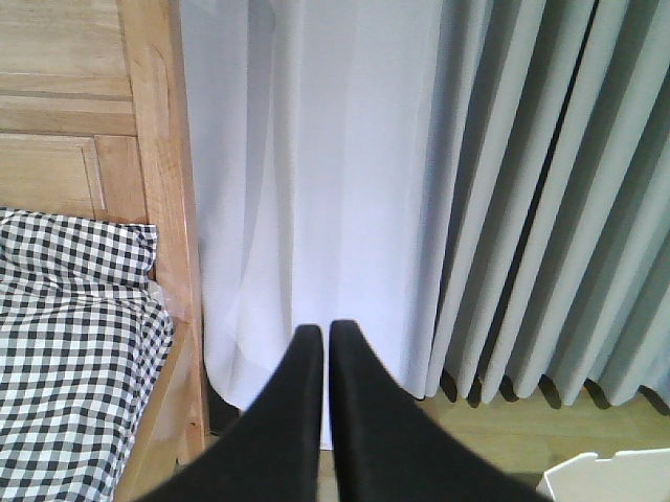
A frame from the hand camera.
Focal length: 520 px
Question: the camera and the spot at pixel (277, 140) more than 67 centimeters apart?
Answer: Yes

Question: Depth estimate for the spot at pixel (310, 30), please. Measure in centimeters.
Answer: Somewhere near 78 centimeters.

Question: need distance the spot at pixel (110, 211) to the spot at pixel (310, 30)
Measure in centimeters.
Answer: Around 42 centimeters.

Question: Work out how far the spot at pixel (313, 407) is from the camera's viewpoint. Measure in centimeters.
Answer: I'd say 8 centimeters.

